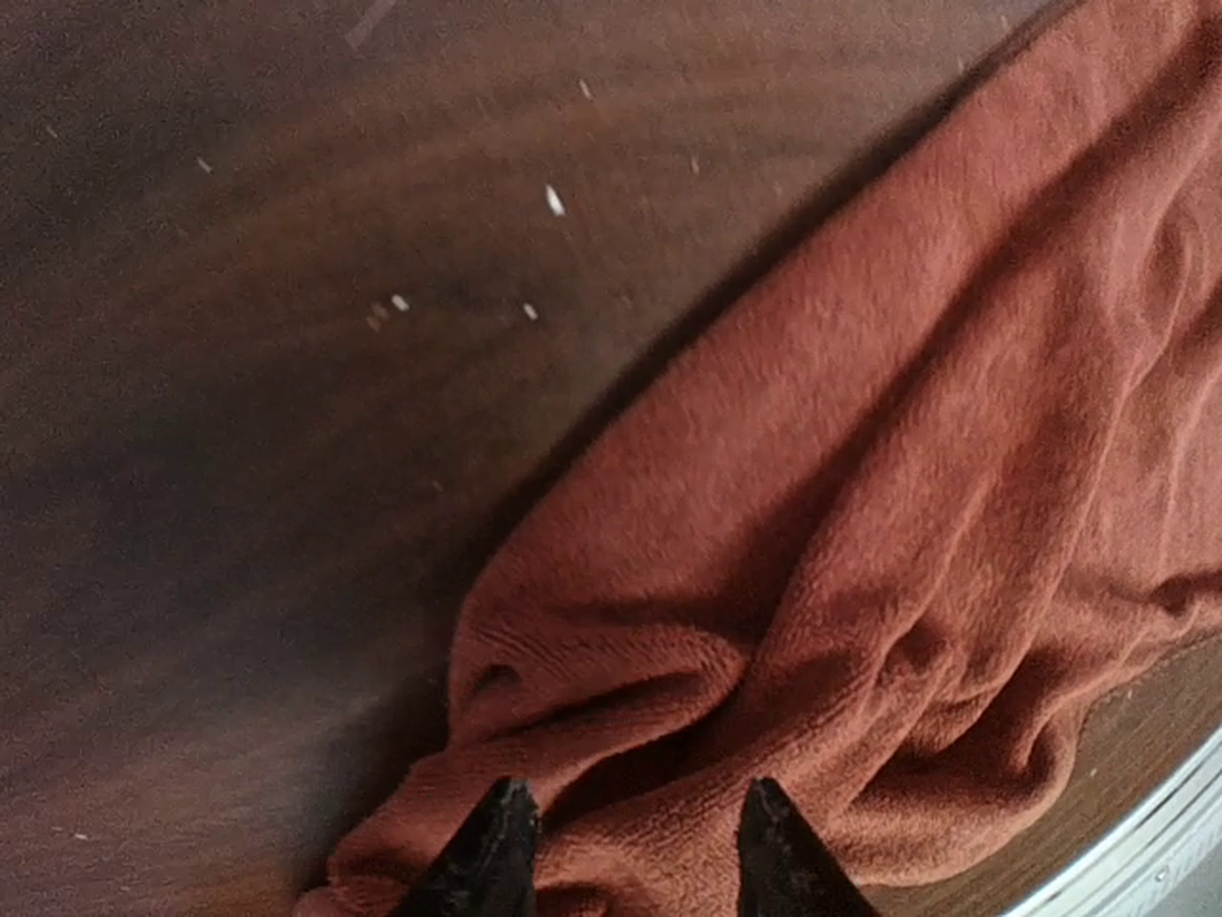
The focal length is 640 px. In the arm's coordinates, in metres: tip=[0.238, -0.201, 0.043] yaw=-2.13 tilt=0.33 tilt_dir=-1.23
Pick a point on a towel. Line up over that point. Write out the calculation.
Towel: at (905, 514)
Going straight down, the gripper lands at: (606, 732)
Offset right in the picture: about 0.064 m
Offset up in the picture: about 0.039 m
Picture right, in the arm's axes = (cos(yaw), sin(yaw)) = (cos(-2.13), sin(-2.13)) = (-0.531, -0.848)
Picture up, in the arm's axes = (-sin(yaw), cos(yaw)) = (0.848, -0.531)
Move = offset right * picture right + offset up * picture up = 0.064 * (-0.531, -0.848) + 0.039 * (0.848, -0.531) = (-0.001, -0.075) m
Goal = tip + move = (0.238, -0.201) + (-0.001, -0.075) = (0.237, -0.276) m
Distance to move = sqrt((-0.001)^2 + (-0.075)^2) = 0.075 m
Lined up already (within 0.02 m)? 0.075 >= 0.02, so no
